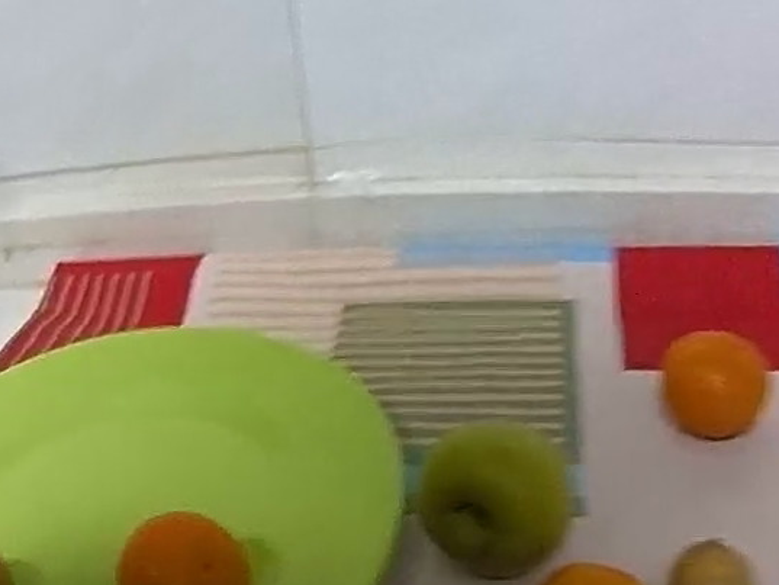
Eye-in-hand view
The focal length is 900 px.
### Suppose a light puff of air blows the small tan fruit at (711, 581) slightly toward the camera's left. Do the small tan fruit at (711, 581) and the green apple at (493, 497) end up closer together or further apart?
closer together

### Starting a slow downward pan at the top of the picture, which would a viewer see before the other: the green apple or the orange at (711, 372)?
the orange

### Which is horizontally closer to the left edge of the image, the orange at (711, 372) or the green apple?
the green apple

### Want the small tan fruit at (711, 581) closer to the image centre? Push it from which side, right or left?
right

### Moving the round lime-green plate at (67, 450) which way, left or right, would make it more off-centre in the picture?
left

